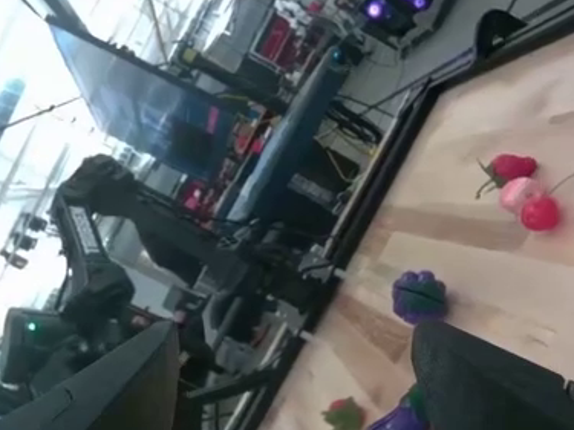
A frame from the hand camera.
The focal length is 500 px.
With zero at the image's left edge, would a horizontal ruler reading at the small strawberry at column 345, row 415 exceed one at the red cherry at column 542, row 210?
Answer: no
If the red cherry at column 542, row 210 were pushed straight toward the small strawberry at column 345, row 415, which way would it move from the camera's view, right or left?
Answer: left
